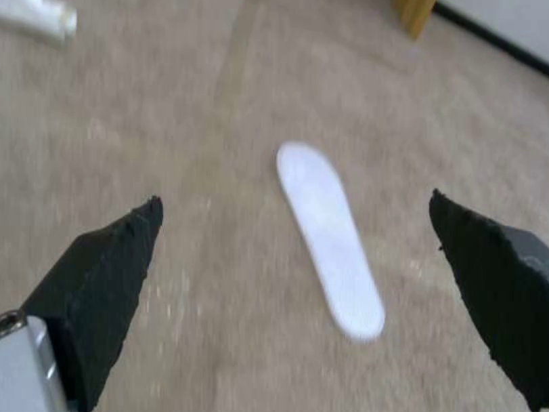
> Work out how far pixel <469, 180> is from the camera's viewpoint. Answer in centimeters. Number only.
73.3
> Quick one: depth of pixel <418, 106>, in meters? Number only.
0.866
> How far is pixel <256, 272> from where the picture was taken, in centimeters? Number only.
39.9
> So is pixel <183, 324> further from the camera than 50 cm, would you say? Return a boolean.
false
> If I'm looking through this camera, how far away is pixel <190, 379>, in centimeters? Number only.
30.7
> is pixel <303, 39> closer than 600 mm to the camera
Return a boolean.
false
